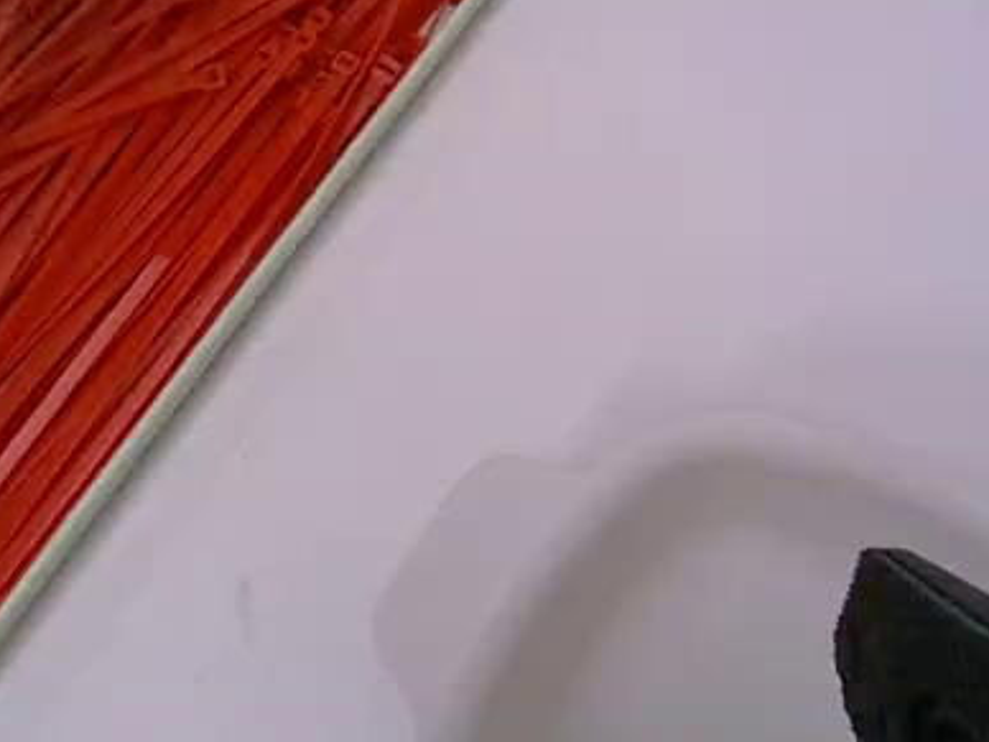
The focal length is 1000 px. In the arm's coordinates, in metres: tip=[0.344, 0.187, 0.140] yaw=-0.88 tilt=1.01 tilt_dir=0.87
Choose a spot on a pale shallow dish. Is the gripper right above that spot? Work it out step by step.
Pale shallow dish: at (615, 493)
Where the gripper would land: (568, 739)
Gap right in the image ≈ 0.020 m
Gap up in the image ≈ 0.047 m
Image right, in the arm's axes = (cos(yaw), sin(yaw)) = (cos(-0.88), sin(-0.88)) = (0.637, -0.771)
Image up, in the arm's axes = (-sin(yaw), cos(yaw)) = (0.771, 0.637)
Move = gap right * image right + gap up * image up = 0.020 * (0.637, -0.771) + 0.047 * (0.771, 0.637) = (0.049, 0.015) m
Goal = tip + move = (0.344, 0.187) + (0.049, 0.015) = (0.393, 0.202) m
Distance to move = sqrt(0.049^2 + 0.015^2) = 0.051 m
Lined up (within 0.02 m)? 0.051 >= 0.02, so no
